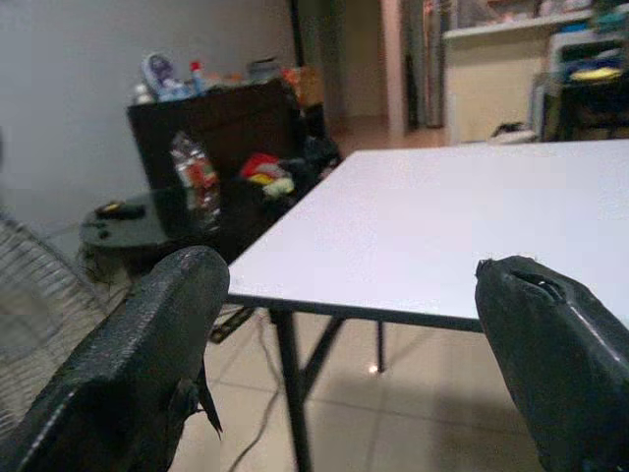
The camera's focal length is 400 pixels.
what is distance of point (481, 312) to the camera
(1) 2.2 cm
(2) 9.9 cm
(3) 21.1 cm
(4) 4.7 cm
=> 2
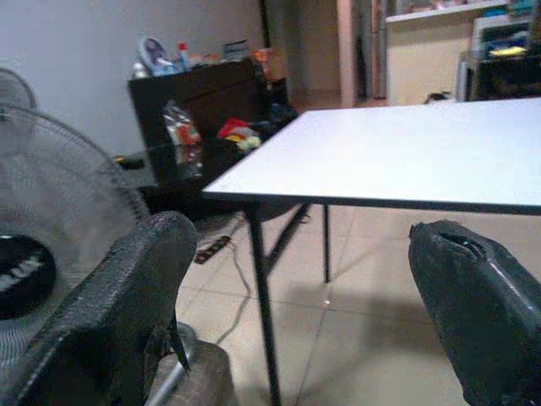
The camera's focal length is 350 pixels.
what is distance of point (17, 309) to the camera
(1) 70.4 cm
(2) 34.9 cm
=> 2
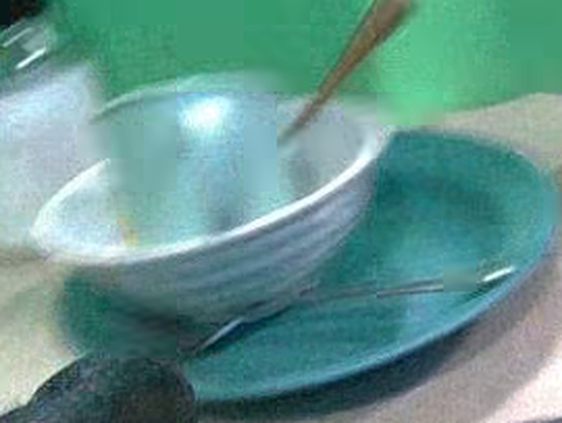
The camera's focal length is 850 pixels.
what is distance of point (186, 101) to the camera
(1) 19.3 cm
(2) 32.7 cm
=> 2
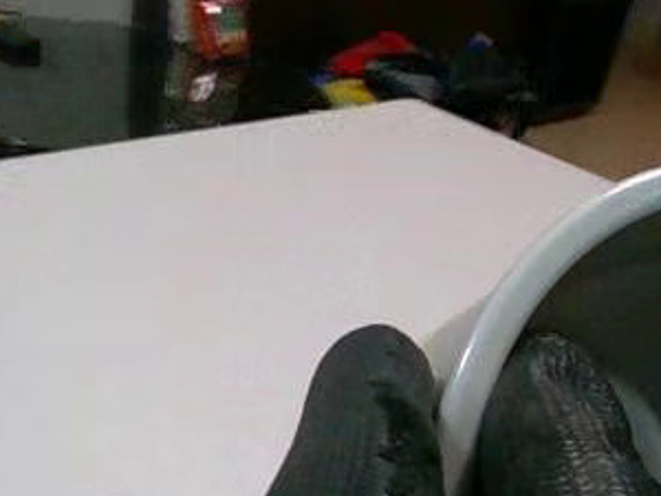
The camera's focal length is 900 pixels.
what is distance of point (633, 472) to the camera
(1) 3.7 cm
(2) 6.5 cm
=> 2
